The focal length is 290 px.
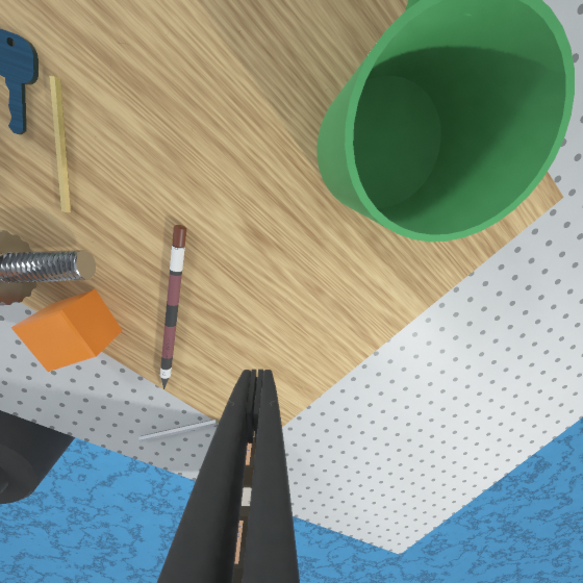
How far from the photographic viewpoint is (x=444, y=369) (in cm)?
25.8

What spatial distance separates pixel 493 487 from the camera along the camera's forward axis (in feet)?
5.58

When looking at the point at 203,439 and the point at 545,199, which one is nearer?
the point at 545,199

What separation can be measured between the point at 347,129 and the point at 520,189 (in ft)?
0.24

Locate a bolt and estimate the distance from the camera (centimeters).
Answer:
[36, 268], 17.6 centimeters

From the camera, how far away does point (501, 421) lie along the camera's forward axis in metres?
0.28

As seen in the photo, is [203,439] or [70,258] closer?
[70,258]

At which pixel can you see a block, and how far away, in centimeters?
[69, 330], 18.7 centimeters

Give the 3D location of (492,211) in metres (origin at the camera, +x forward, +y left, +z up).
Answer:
(0.119, -0.084, 0.033)

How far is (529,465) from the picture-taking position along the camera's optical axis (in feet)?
5.36

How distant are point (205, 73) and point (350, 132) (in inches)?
4.70

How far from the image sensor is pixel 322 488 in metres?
0.32

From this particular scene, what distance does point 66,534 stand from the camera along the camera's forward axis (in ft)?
5.74

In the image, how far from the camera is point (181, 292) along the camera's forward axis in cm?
22.0

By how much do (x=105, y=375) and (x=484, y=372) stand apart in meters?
0.34

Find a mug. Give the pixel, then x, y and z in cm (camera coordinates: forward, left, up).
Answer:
(451, 117), at (16.5, -9.2, 10.0)

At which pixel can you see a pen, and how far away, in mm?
(173, 301), 214 mm

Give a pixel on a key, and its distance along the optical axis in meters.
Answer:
(18, 75), 0.162 meters

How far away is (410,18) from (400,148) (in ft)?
0.32

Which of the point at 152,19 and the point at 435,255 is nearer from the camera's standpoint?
the point at 152,19

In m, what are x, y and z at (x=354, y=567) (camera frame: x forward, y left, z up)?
(1.998, -0.440, -1.929)

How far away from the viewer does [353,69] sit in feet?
0.55
